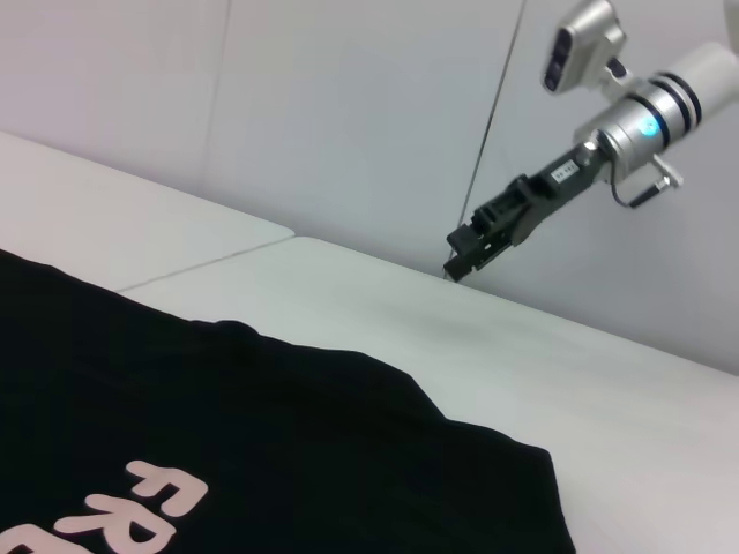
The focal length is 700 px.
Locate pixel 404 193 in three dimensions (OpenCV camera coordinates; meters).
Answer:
(0.052, -0.106, 0.852)

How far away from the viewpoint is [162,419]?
0.411 metres

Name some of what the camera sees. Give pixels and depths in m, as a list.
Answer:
- plain white wall (346, 104): 0.847 m
- shirt (230, 440): 0.405 m

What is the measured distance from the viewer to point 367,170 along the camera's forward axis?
2.819 feet

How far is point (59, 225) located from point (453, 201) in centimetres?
43.1

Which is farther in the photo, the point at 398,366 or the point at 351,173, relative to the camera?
the point at 351,173

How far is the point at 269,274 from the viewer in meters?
0.720

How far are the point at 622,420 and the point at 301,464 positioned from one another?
30.2 centimetres

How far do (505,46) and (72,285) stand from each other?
1.691 ft

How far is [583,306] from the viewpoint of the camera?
2.679ft

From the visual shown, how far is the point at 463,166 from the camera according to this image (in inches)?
32.41

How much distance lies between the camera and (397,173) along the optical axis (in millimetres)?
849

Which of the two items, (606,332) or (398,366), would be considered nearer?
(398,366)

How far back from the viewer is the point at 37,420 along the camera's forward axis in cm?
38.5

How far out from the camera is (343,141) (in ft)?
2.820

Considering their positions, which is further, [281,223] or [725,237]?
[281,223]

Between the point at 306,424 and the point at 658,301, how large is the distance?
0.510 m

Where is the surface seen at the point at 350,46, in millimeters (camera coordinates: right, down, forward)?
(-13, -275, 829)
